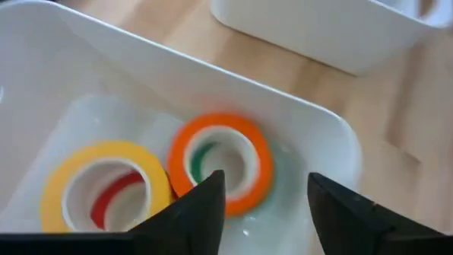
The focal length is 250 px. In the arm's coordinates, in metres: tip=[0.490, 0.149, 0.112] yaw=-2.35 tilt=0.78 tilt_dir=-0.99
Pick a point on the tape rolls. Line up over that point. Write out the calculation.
Tape rolls: at (221, 163)
Spot straight below the gripper: (245, 201)
Error right in the image ≈ -0.014 m
Error up in the image ≈ 0.031 m
Image right, in the arm's axes = (cos(yaw), sin(yaw)) = (cos(-2.35), sin(-2.35)) = (-0.703, -0.711)
Image up, in the arm's axes = (-sin(yaw), cos(yaw)) = (0.711, -0.703)
Move = error right × image right + error up × image up = -0.014 × (-0.703, -0.711) + 0.031 × (0.711, -0.703) = (0.032, -0.012) m
Goal = tip + move = (0.490, 0.149) + (0.032, -0.012) = (0.522, 0.137) m
Distance to move = √(0.032² + (-0.012)²) = 0.034 m
Already lined up (within 0.02 m)? 0.034 ≥ 0.02, so no
